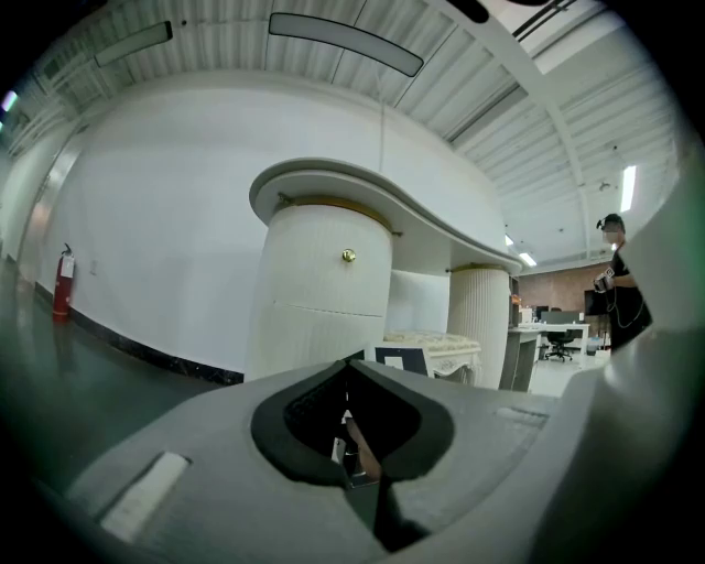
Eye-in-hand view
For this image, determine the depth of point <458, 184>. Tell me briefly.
Measured from the camera, point <458, 184> is 143.2 centimetres away.

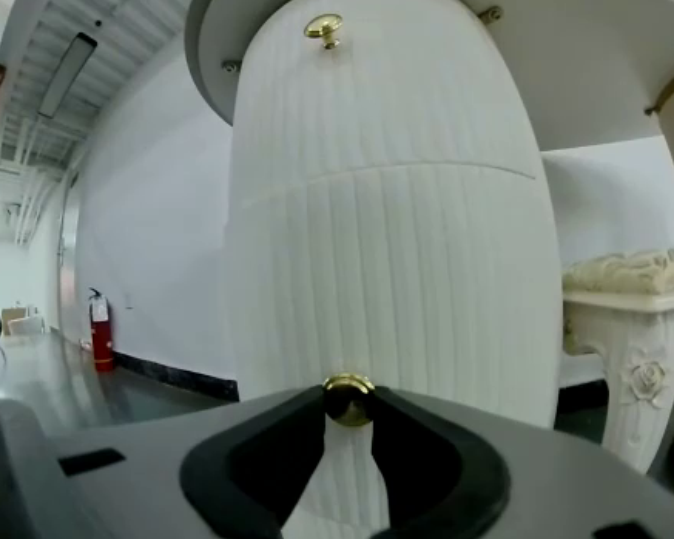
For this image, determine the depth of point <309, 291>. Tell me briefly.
Measured from the camera, point <309, 291> is 12.4 centimetres away.

